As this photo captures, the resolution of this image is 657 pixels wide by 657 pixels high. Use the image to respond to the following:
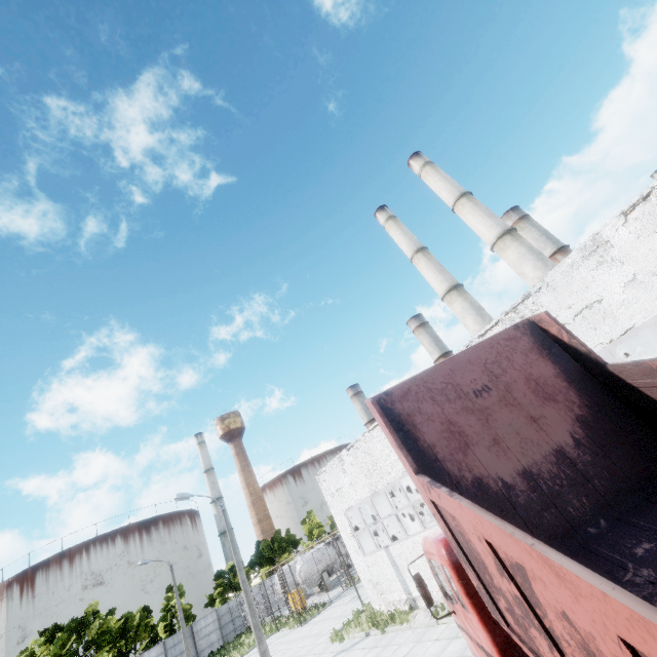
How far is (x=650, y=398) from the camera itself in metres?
4.06

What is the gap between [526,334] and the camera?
17.0ft

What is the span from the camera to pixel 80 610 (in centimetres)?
7619

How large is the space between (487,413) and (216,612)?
50678 millimetres

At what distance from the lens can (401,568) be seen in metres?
16.5

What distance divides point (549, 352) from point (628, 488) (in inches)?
73.9

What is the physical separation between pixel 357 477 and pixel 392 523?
569cm

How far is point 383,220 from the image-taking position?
40.8 meters

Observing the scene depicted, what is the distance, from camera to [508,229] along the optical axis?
1177 inches

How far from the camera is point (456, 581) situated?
4.90 metres

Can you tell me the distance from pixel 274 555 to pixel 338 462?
4060cm

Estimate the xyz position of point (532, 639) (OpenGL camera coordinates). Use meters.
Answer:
(1.69, -2.57, -2.72)

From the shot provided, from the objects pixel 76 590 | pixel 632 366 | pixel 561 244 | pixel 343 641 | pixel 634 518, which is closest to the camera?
pixel 634 518

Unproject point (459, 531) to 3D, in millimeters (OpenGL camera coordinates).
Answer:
(1328, -2056, -3332)

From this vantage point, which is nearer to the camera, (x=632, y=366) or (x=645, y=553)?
(x=645, y=553)

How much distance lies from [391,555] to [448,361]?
53.9ft

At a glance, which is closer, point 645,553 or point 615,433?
point 645,553

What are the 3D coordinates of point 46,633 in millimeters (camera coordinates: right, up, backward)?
(-29595, -32074, -34500)

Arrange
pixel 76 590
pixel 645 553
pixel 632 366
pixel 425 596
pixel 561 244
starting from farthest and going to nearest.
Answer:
pixel 76 590 → pixel 561 244 → pixel 425 596 → pixel 632 366 → pixel 645 553

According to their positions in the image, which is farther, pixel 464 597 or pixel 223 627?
pixel 223 627

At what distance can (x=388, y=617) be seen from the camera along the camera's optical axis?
1642 cm

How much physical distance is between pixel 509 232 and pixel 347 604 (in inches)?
1317

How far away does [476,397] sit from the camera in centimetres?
468
